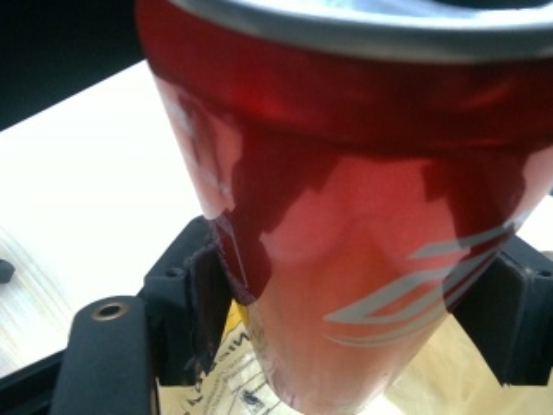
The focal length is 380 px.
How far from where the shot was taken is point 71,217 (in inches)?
14.57

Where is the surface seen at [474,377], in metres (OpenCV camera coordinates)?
(0.142, 0.122, 0.258)

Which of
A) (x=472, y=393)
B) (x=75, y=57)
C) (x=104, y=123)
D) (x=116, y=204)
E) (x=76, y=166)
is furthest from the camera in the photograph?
(x=75, y=57)

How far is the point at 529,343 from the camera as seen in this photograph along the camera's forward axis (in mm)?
69

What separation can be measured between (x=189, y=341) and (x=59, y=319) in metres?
0.29

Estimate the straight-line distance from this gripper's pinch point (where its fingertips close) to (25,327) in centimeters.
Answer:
30.3

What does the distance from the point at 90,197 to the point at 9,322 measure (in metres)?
0.13

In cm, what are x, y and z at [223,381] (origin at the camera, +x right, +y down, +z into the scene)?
(-3.6, 12.0, 26.2)

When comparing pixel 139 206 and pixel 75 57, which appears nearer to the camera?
pixel 139 206

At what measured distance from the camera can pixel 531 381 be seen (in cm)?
7.1

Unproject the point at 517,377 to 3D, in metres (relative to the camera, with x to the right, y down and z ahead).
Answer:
(0.048, 0.034, 0.071)

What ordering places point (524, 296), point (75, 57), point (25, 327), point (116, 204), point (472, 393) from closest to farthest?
point (524, 296) → point (472, 393) → point (25, 327) → point (116, 204) → point (75, 57)

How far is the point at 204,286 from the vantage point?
7.9cm

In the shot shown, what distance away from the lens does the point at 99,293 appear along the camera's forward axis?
32.1 centimetres

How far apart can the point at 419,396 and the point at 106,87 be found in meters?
0.48

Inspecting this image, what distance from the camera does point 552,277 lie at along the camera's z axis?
66mm

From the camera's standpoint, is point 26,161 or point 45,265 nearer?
point 45,265

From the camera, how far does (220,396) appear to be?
25.9 cm

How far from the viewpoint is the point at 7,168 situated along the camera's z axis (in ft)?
1.35

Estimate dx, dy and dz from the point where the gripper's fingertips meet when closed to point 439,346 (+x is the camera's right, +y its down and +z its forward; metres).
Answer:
(0.104, 0.096, 0.157)

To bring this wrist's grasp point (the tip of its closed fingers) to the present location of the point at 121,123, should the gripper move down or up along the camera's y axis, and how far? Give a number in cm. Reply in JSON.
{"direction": "up", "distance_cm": 10.3}

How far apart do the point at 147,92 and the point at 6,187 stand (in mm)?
186

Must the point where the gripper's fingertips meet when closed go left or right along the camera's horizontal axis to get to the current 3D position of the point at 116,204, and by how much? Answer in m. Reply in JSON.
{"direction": "left", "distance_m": 0.171}

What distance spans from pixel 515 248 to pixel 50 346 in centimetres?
32.8

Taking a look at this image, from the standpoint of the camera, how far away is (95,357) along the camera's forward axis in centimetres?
5.6

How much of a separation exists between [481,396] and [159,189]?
327 millimetres

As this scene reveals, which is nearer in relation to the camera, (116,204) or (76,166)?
(116,204)
